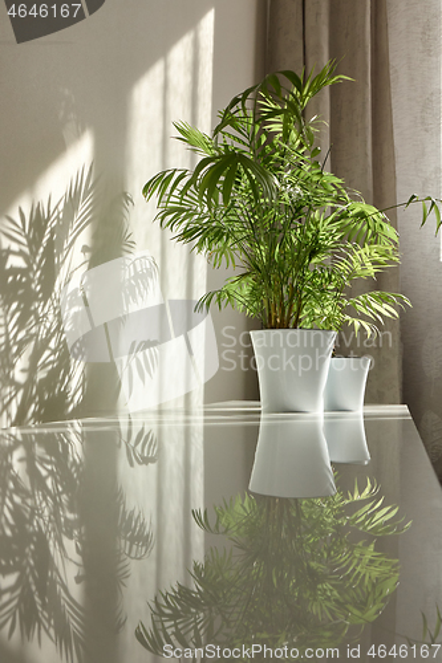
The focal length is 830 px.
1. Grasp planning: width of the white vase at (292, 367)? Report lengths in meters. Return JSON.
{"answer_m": 0.13}
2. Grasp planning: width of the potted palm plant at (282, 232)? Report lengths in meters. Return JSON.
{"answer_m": 0.40}
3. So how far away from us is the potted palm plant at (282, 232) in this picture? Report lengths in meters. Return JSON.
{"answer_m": 1.42}
